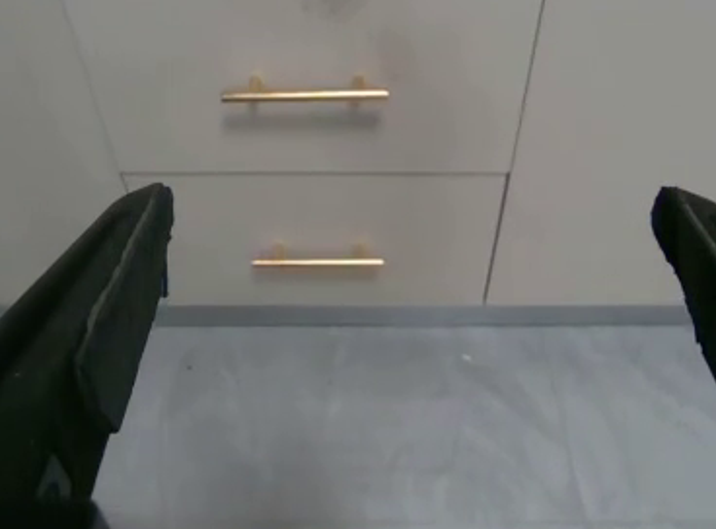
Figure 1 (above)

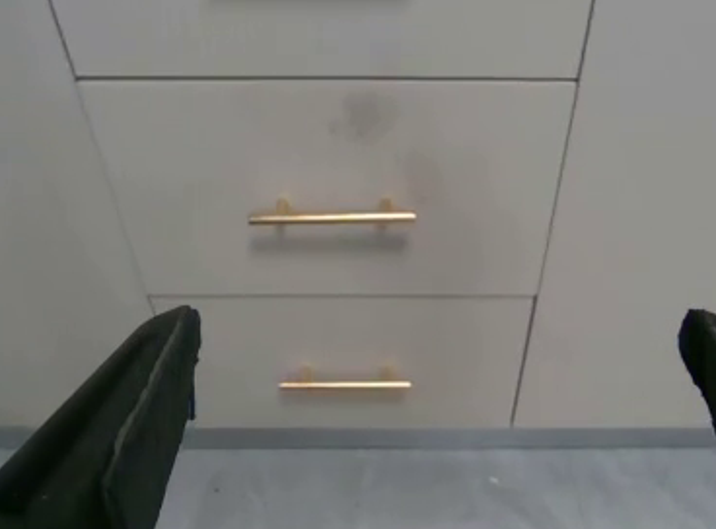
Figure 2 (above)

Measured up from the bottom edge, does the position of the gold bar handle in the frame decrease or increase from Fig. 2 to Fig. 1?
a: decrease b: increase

b

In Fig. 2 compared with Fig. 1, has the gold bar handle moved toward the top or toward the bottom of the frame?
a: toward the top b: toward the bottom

b

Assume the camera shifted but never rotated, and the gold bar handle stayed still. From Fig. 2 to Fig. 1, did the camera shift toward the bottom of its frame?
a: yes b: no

a

